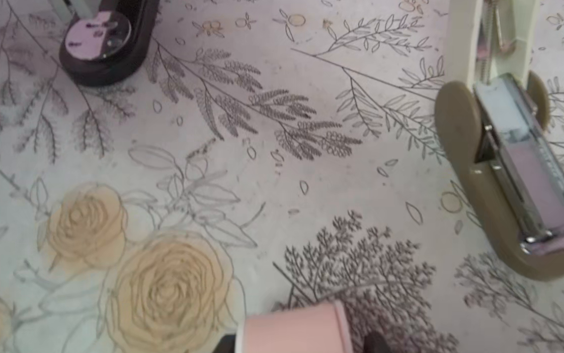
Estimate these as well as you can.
Q: Is it more than 20 centimeters from the camera to the spot at pixel 462,41? (Y/N)
A: N.
Q: Between the spot at pixel 42,220 and the spot at pixel 435,321, what's closest to the camera?
A: Should be the spot at pixel 435,321.
Q: In this image, is the spot at pixel 524,178 over 5 centimeters away from the camera? (Y/N)
A: Y.
